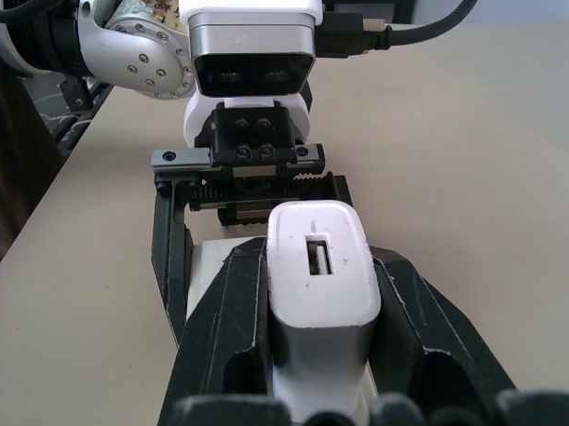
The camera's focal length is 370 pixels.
[request] Depth of the point at pixel (318, 273) from the viewer?
[reply] approx. 7.9 cm
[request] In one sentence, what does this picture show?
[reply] A wrist-camera view shows a black gripper around a white, rounded block with a small rectangular slot, with another robot arm and gripper facing it over a pale surface.
[request] Taking depth into account, what's the distance between point (270, 146) and point (316, 167)?
[reply] approx. 2.5 cm
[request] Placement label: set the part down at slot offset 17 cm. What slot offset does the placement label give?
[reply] 17 cm
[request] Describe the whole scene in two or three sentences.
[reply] Two robot grippers face each other above a plain beige surface. The nearer one has black fingers on either side of a white, rounded block with a slot in its end. Behind it is a white and black robot arm with a camera-like device mounted on it and a black cable plugged into its side.
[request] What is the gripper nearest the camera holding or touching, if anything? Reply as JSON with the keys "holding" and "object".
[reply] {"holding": true, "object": "white rounded block with a small rectangular slot"}
[request] Point (314, 354) is how far from the point at pixel (318, 273)?
[reply] approx. 1.6 cm
